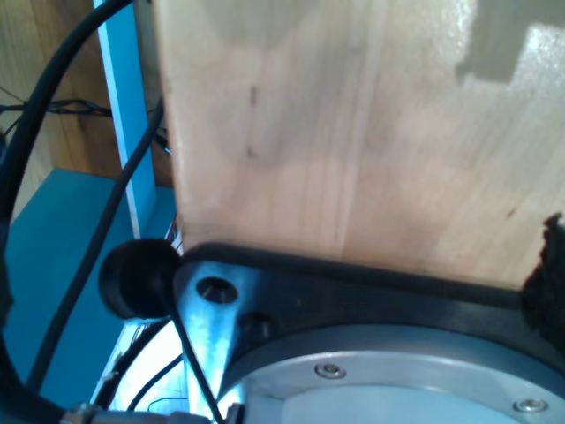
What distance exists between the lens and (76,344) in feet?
3.64

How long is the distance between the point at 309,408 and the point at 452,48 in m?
0.10

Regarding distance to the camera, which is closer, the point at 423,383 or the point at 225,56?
the point at 225,56

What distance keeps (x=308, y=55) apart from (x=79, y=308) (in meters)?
1.16

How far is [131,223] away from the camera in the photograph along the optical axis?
1292 millimetres

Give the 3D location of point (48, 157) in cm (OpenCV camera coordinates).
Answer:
(-58.2, -14.5, 136.2)

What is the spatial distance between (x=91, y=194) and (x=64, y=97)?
0.782ft

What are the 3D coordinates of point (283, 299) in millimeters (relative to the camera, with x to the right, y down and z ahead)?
(1, 24, 151)

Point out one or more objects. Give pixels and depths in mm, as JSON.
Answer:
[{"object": "pale wooden panel", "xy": [353, 132], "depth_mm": 116}]

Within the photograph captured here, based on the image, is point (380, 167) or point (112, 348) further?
point (112, 348)

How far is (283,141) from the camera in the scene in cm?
12.0

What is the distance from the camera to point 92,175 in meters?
1.37

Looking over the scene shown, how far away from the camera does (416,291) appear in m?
0.14

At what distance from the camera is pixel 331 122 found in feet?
0.38

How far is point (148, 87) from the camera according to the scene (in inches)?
47.74

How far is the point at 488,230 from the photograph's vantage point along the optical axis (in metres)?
0.13

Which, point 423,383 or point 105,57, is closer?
point 423,383

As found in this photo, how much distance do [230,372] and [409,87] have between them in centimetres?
9.8
